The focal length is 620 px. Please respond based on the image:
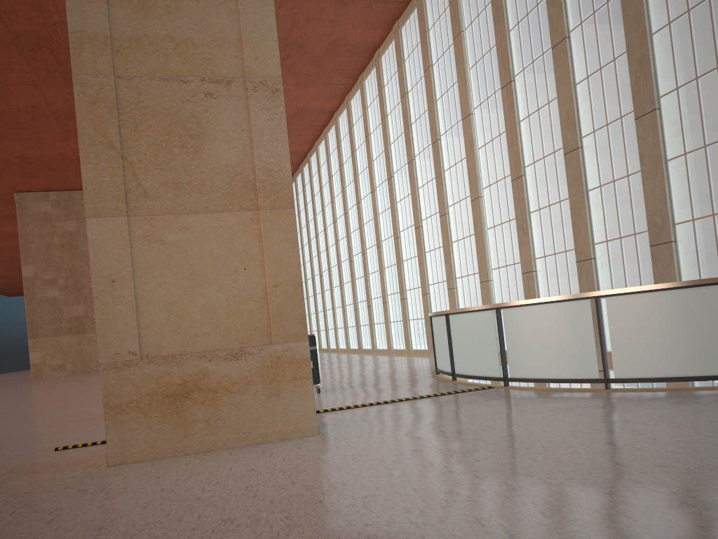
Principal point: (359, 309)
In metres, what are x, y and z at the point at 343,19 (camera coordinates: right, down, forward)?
(-0.77, -14.87, 31.74)

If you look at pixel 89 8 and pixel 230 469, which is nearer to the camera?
pixel 230 469

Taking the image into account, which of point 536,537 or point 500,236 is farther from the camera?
point 500,236

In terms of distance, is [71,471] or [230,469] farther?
[71,471]

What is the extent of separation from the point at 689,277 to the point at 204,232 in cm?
1265

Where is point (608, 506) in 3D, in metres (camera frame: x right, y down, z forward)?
(1.92, 1.51, 4.78)

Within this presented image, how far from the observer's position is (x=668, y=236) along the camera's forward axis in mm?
16238

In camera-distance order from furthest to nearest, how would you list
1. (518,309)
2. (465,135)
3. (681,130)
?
(465,135) > (681,130) > (518,309)

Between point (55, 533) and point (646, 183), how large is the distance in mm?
16291

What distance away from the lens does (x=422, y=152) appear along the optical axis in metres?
31.3

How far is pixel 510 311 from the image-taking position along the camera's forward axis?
12.7 metres

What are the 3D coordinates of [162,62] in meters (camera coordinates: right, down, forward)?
(-2.93, -3.69, 9.25)

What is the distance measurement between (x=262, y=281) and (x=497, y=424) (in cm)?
407

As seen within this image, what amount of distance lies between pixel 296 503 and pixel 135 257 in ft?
16.0

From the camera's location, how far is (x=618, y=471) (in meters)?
5.70

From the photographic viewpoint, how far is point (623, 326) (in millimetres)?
10761

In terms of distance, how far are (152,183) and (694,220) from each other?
1314 centimetres

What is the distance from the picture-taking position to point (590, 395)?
1064cm

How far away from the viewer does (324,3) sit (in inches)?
1184

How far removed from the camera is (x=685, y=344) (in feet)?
33.4

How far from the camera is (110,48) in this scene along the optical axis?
9.03 meters

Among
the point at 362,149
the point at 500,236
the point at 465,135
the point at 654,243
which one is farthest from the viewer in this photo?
the point at 362,149

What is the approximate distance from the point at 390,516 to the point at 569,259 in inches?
679
